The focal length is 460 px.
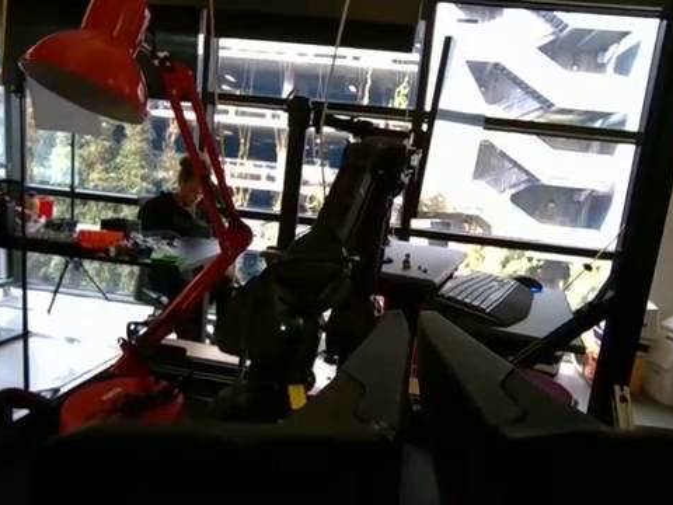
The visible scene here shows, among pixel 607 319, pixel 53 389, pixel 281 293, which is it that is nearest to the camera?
pixel 281 293

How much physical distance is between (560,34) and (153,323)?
10.785ft

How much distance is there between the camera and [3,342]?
9.156 feet

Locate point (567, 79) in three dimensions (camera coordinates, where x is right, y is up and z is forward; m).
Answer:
(1.556, 1.168, 2.993)

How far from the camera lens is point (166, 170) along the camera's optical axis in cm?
341.3

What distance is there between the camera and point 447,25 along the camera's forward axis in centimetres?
305.0

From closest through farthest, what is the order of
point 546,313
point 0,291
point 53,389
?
point 546,313 → point 53,389 → point 0,291

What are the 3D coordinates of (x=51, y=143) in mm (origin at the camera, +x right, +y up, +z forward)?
(-2122, 809, 3451)

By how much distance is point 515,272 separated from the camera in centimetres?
321.3

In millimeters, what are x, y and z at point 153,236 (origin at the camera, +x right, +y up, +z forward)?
(-918, 81, 2321)

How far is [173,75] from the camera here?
55.9 cm

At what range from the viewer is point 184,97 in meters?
0.584

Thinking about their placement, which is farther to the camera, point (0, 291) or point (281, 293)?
point (0, 291)

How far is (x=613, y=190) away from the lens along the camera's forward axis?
307.6 cm

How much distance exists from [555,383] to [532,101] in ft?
9.713

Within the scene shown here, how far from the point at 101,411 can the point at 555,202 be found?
321.9 cm

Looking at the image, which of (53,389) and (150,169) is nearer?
(53,389)

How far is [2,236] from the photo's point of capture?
2.058 metres

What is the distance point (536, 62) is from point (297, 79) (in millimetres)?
1632

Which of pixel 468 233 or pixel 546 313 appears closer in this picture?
pixel 546 313

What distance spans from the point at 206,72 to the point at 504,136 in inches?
84.88

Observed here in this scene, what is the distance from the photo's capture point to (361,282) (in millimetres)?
637

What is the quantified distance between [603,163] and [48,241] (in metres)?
3.327
